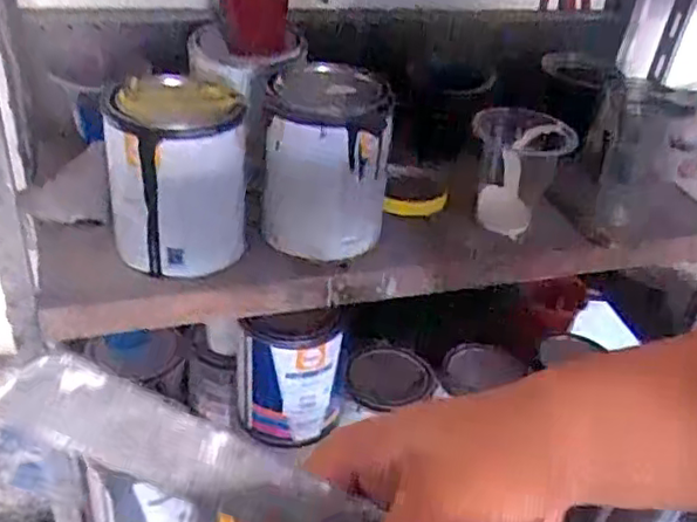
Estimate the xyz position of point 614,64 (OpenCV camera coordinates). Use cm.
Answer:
(36.2, -26.7, 100.1)

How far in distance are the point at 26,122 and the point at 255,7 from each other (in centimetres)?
27.0

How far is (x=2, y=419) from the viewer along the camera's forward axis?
3.470 ft

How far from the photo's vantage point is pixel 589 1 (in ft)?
3.64

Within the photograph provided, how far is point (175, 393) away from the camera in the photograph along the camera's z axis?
79.5 centimetres

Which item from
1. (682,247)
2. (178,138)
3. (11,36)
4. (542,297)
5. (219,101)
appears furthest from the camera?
(542,297)

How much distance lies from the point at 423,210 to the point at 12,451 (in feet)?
2.60

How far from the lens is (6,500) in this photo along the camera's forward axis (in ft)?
3.87

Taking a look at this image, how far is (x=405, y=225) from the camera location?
68.1 centimetres

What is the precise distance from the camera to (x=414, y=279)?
633mm

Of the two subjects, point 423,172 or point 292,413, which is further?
point 423,172

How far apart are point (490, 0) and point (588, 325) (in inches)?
19.98

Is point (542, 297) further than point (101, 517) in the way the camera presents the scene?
Yes

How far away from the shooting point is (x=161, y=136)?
51.2 cm

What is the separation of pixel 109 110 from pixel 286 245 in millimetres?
182

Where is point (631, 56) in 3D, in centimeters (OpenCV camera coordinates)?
(38.9, -28.1, 101.0)

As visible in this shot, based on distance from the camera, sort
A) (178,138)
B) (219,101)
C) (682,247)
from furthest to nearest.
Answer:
(682,247) → (219,101) → (178,138)

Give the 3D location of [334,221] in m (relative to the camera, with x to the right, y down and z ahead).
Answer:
(-0.012, -0.033, 0.612)

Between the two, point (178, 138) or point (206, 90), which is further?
point (206, 90)

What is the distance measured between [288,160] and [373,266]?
0.12 meters

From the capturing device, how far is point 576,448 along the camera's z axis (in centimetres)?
27.4

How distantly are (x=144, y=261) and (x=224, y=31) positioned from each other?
0.814ft

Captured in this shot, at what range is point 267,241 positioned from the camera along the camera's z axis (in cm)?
62.3
